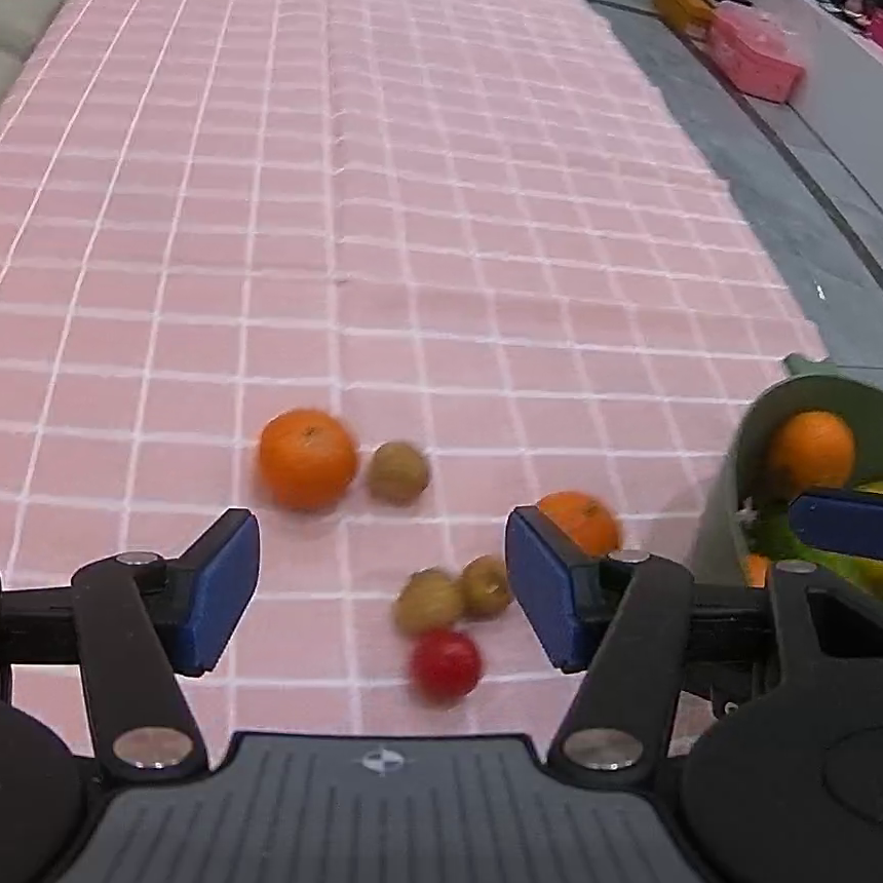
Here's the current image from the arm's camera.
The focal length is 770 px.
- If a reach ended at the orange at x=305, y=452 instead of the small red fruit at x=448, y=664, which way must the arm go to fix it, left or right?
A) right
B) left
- A
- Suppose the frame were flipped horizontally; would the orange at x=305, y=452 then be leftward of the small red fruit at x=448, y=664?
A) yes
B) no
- B
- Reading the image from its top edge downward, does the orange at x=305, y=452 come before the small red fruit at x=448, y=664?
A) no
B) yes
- B
